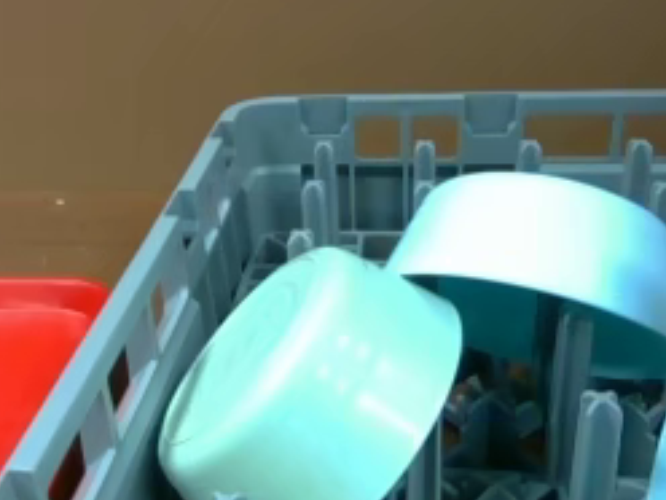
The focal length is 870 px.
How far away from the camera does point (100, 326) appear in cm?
29.6

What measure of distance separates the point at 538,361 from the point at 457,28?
28.7cm

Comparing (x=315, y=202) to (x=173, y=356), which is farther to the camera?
(x=315, y=202)

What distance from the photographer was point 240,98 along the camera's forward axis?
0.618 m

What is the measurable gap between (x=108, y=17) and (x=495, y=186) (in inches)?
15.05

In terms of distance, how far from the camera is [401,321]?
283mm

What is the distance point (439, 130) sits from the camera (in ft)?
1.661

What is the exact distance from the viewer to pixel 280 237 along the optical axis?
52.0cm

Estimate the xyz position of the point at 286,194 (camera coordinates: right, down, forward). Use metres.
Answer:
(-0.029, -0.033, 0.515)

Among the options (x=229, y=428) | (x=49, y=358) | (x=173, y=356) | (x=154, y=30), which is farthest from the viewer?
(x=154, y=30)

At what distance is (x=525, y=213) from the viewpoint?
1.005 ft

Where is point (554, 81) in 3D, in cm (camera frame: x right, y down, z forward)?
(14.8, -11.4, 60.0)

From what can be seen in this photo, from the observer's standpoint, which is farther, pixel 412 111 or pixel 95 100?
pixel 95 100

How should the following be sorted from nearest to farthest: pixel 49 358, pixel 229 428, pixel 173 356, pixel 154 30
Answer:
1. pixel 229 428
2. pixel 173 356
3. pixel 49 358
4. pixel 154 30

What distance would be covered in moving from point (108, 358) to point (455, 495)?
142 mm

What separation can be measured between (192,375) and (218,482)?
6.0 cm

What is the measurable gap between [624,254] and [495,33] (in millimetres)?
321

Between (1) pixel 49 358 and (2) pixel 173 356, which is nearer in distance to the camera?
(2) pixel 173 356

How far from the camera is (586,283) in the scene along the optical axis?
29.0 cm

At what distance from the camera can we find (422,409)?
26.8cm

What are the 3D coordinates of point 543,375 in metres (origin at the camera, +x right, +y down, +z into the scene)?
(0.085, 0.051, 0.369)

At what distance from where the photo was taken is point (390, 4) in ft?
1.915

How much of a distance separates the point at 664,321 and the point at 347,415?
11.7 cm
